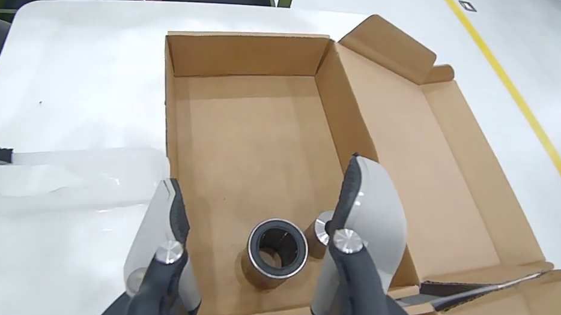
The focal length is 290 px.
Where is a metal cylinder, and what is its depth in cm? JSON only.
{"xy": [273, 254], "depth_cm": 29.1}
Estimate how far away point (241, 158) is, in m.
0.348
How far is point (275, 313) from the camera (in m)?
0.223
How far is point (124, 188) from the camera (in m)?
0.276
